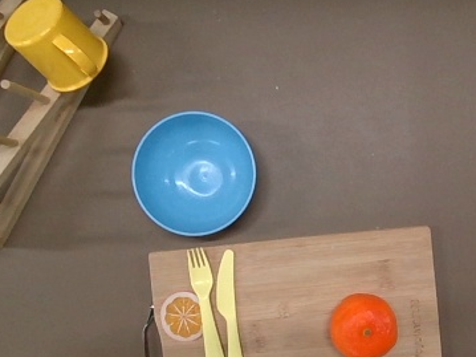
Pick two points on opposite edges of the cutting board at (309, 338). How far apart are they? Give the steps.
Physical size ≈ 32.1 cm
Edge pixels: (163, 352), (437, 327)
Size in the image = √((437 - 163)² + (352 - 327)²) = 275 px
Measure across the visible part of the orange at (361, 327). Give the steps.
Physical size ≈ 7.1 cm
Edge pixels: (330, 327), (397, 327)
Size in the image = 397 - 330 = 67 px
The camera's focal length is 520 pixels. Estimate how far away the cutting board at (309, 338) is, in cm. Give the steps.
Depth = focal length × physical size / size in the image = 520 × 32.1 / 275 = 60.7 cm
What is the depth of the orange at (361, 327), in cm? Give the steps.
Depth = focal length × physical size / size in the image = 520 × 7.1 / 67 = 55.1 cm
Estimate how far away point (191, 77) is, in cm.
60.6
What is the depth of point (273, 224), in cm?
61.0
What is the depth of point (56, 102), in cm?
55.5
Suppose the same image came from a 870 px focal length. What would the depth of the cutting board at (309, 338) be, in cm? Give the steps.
Depth = focal length × physical size / size in the image = 870 × 32.1 / 275 = 101.6 cm
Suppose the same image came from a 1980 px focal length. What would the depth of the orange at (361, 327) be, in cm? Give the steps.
Depth = focal length × physical size / size in the image = 1980 × 7.1 / 67 = 209.8 cm
